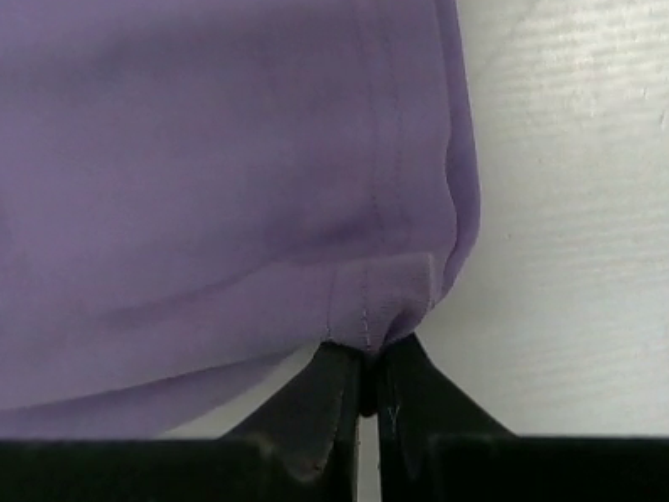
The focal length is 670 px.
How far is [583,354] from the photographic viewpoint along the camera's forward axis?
6.68 inches

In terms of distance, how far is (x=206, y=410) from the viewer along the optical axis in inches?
7.49

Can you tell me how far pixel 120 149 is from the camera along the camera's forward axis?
171 mm

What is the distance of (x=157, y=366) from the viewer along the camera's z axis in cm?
18.3

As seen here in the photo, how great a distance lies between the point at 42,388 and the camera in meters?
0.189

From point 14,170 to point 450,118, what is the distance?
0.372 feet

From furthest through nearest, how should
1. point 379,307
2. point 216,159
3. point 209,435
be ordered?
point 209,435, point 216,159, point 379,307

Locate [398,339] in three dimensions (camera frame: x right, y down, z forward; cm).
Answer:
(1.2, 1.6, 12.2)

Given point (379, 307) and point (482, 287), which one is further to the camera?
point (482, 287)

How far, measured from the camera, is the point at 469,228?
164 millimetres

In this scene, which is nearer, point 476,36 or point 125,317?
point 476,36

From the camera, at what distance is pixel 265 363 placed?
0.181 m

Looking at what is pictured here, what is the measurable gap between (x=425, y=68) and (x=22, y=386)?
13.9cm

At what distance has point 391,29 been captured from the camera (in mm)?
153

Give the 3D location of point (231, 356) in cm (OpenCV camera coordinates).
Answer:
(-2.7, 2.8, 17.8)

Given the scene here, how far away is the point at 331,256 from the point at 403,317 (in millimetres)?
37

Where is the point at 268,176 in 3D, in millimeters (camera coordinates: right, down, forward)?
(-16, -19, 167)

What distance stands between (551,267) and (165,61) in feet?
0.358

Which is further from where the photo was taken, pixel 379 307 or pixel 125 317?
pixel 125 317

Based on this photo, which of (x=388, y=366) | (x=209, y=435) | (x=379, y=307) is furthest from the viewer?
(x=209, y=435)

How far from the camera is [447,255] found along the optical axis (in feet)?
0.539

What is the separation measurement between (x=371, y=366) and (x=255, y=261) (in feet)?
0.231
